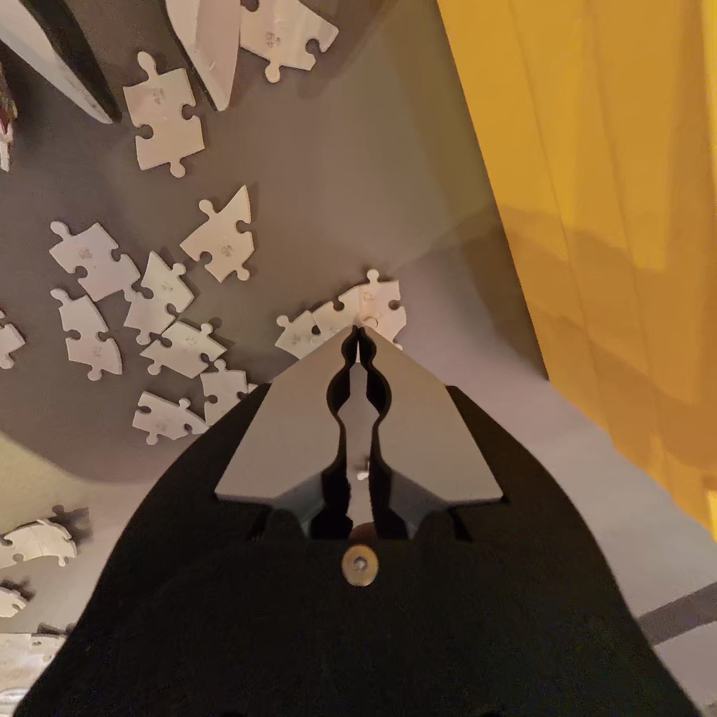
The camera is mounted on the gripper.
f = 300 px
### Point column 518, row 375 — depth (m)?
0.171

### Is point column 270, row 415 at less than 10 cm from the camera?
Yes

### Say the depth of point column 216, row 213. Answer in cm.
13.6

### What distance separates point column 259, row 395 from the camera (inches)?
3.6

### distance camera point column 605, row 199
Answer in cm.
7.3

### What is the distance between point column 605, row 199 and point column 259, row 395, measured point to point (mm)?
104

